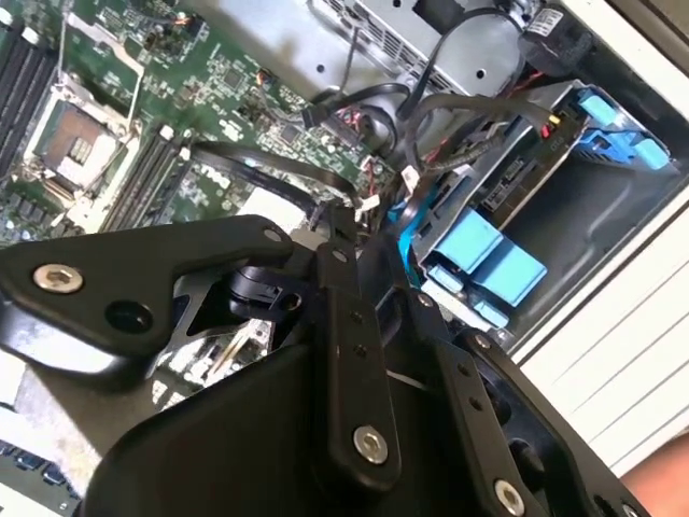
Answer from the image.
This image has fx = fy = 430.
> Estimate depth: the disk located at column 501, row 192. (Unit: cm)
I'd estimate 21.1 centimeters.
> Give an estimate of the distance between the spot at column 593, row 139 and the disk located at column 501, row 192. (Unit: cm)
6.6 centimeters or so.
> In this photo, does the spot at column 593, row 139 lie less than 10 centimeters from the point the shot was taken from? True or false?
False
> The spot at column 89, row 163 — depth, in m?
That's 0.348 meters.
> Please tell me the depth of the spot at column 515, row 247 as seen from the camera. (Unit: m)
0.214 meters.
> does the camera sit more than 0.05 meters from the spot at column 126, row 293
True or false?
True
